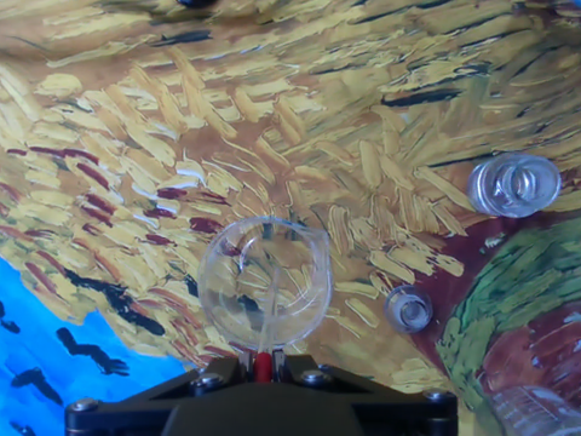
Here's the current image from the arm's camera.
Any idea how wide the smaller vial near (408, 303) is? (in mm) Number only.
37
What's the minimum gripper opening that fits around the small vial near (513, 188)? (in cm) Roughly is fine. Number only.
4
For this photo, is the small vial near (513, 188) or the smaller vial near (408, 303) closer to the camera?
small vial
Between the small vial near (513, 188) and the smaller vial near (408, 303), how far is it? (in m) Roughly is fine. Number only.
0.12
